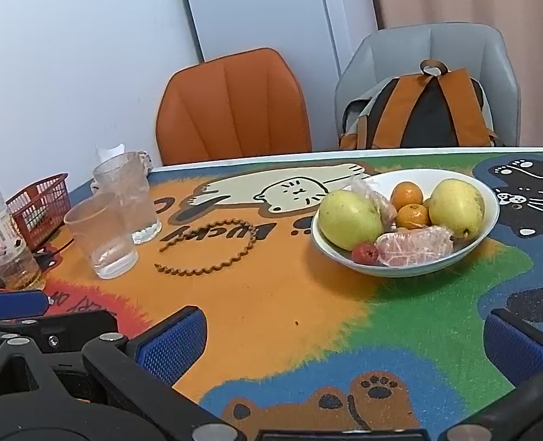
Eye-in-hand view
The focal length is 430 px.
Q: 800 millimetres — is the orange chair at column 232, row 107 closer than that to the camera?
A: No.
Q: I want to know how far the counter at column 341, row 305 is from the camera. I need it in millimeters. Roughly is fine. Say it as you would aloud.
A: Four hundred fifteen millimetres.
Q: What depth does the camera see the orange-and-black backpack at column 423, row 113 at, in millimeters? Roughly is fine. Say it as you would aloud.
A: Eight hundred ninety-one millimetres.
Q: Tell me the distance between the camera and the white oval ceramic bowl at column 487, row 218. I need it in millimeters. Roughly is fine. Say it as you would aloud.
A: Four hundred two millimetres.
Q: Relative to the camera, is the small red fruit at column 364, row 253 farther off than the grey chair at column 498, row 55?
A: No.
